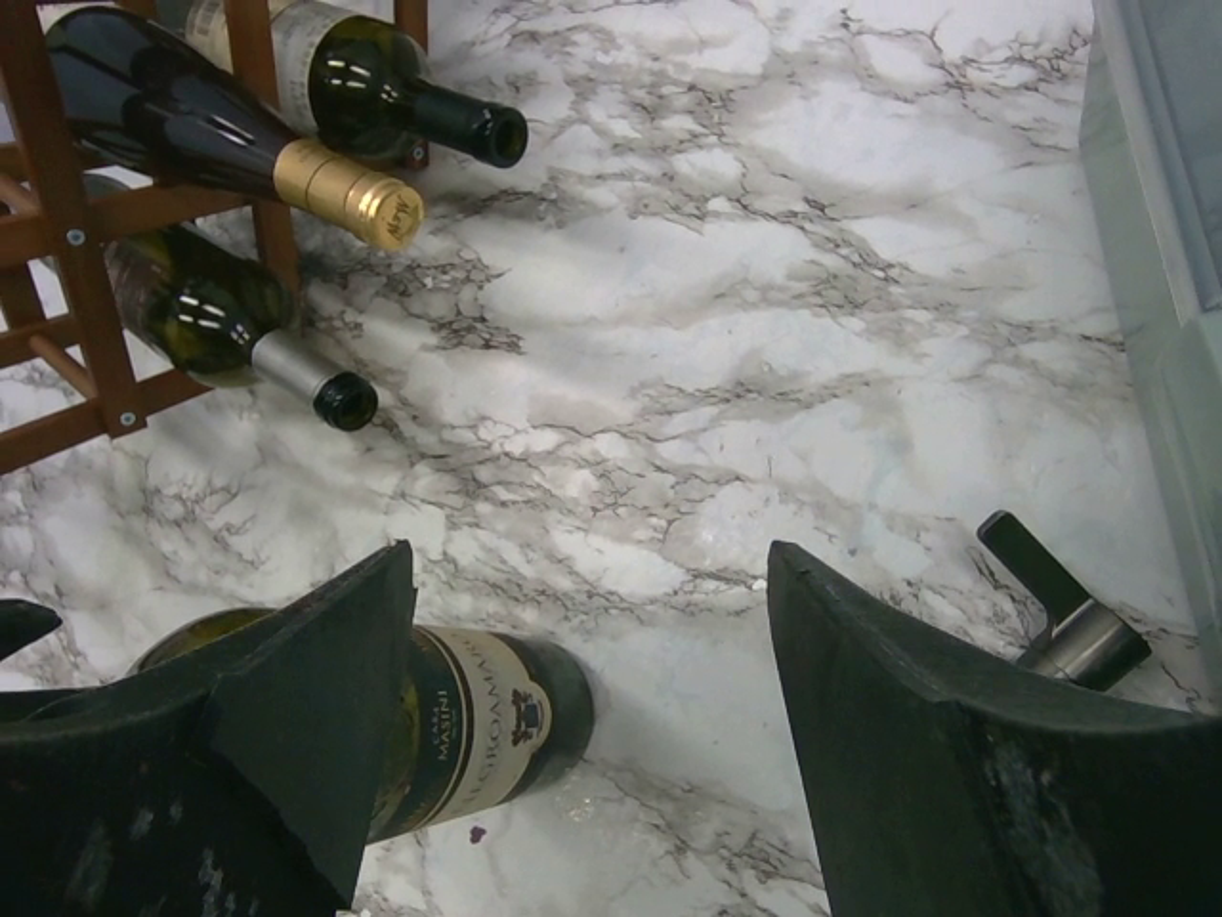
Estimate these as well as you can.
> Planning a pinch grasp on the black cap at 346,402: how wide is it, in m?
0.026 m
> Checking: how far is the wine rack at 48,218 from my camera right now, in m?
0.346 m
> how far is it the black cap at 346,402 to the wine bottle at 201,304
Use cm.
10.8 cm
